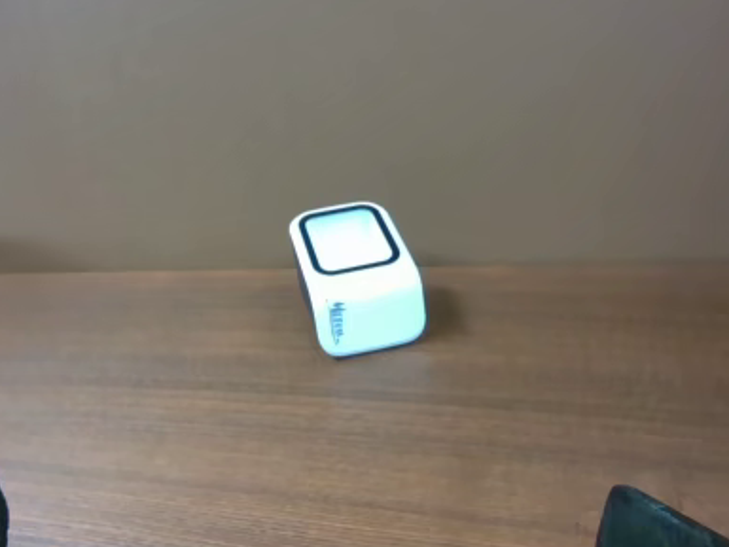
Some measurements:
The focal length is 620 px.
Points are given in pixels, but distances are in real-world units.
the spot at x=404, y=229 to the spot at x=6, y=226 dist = 0.494 m
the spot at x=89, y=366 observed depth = 0.520 m
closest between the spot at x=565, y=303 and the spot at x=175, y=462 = the spot at x=175, y=462
